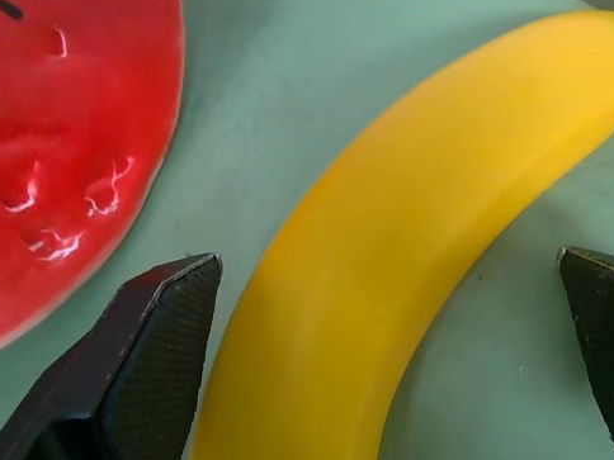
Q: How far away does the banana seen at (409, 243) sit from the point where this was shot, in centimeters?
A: 8.8 centimeters
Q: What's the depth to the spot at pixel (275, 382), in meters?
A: 0.086 meters
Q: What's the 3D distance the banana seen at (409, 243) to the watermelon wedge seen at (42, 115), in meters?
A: 0.087 meters
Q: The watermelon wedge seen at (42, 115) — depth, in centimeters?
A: 11.5 centimeters
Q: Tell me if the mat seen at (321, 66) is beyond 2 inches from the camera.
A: Yes
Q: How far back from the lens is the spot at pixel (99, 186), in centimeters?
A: 12.4 centimeters
